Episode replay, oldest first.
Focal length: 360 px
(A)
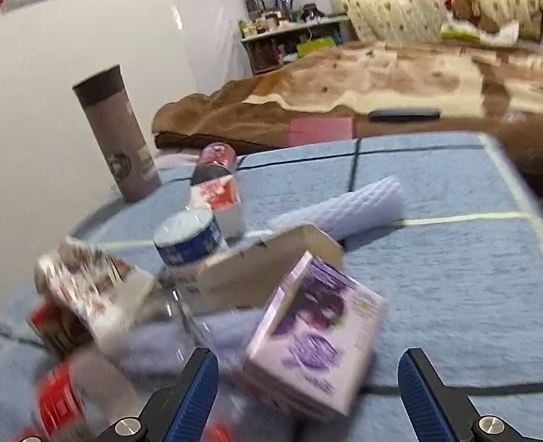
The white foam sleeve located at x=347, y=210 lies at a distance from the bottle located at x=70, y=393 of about 219 mm.
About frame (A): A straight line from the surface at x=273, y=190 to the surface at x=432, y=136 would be 215 mm long.
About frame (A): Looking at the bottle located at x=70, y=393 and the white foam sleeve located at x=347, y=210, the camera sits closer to the bottle.
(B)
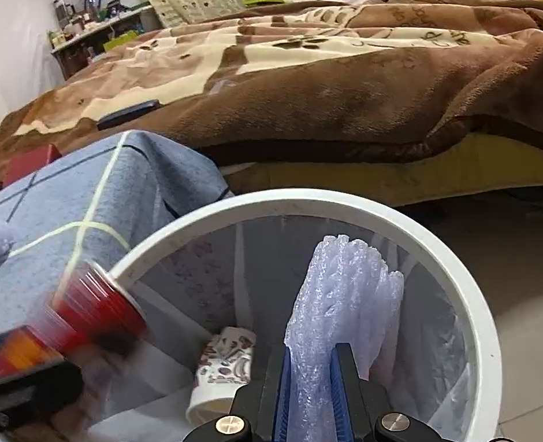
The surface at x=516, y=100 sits 501 mm from the camera.
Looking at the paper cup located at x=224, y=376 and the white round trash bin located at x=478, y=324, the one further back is the paper cup.
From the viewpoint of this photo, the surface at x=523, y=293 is 647 mm away.
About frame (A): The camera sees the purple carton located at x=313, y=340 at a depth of 148 mm.
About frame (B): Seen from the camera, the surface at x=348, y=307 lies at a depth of 117 mm.
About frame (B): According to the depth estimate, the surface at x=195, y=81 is 751 mm from the camera.
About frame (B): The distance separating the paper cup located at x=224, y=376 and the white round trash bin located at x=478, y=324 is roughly 176 mm.
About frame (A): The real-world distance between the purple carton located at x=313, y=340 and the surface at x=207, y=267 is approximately 110 mm.
